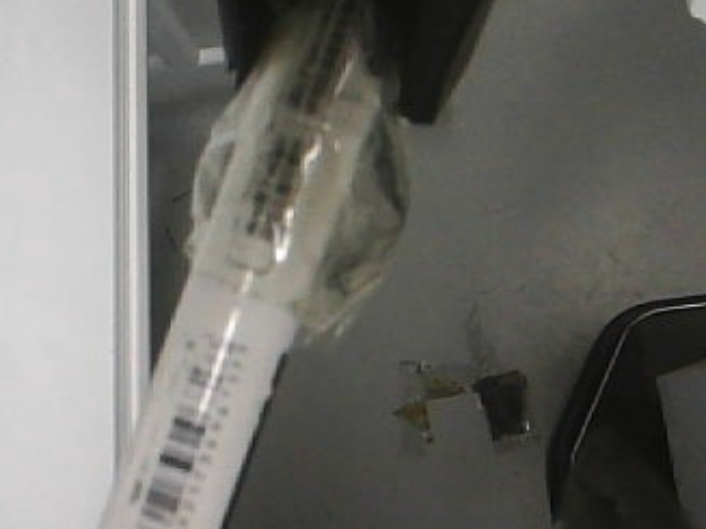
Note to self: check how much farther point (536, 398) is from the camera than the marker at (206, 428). 93.3 cm
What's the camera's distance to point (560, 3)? 118.3 cm
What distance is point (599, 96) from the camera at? 114.9 cm
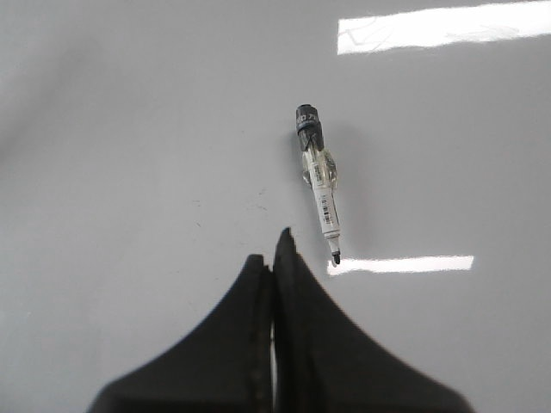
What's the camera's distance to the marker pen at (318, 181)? 34.9 cm
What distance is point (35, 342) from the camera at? 34.9 cm
